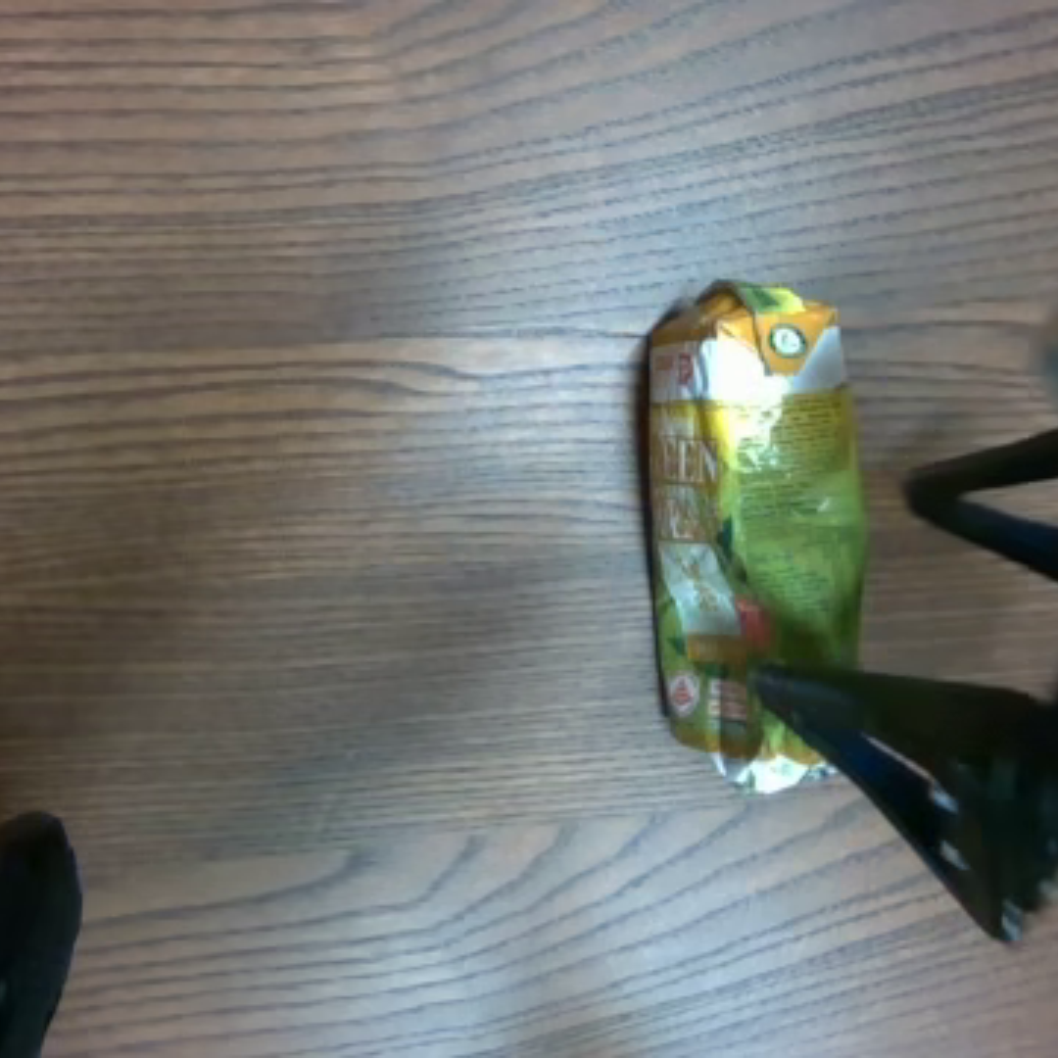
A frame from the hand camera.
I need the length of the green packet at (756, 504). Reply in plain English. The actual length of the green packet at (756, 504) is close to 14.5 cm.
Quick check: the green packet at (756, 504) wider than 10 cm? no
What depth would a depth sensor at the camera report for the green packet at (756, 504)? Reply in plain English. The green packet at (756, 504) sits 25.8 cm from the camera.
